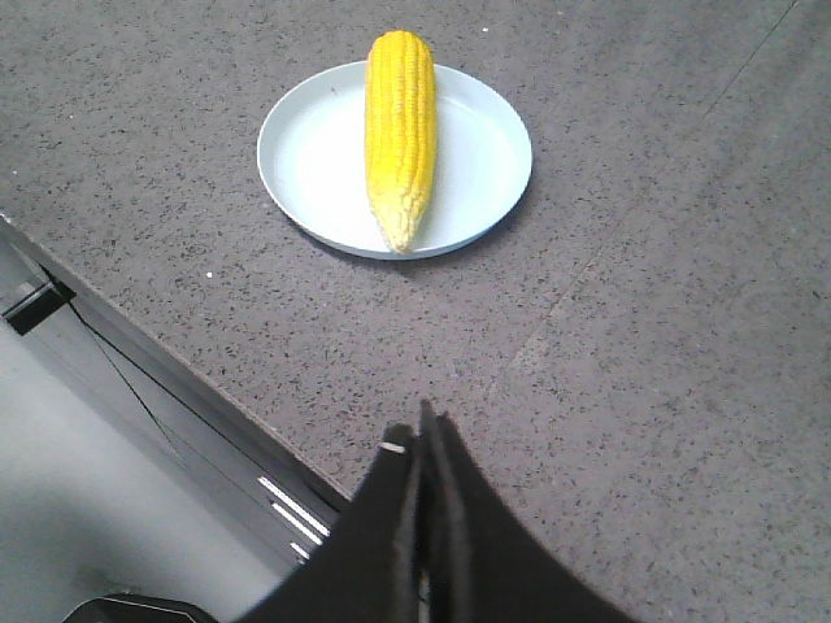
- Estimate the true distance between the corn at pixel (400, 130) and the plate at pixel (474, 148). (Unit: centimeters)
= 7.8
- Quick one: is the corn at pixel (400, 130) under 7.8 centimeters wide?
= yes
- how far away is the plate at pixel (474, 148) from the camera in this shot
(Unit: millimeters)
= 455
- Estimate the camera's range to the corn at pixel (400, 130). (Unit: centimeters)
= 39.6
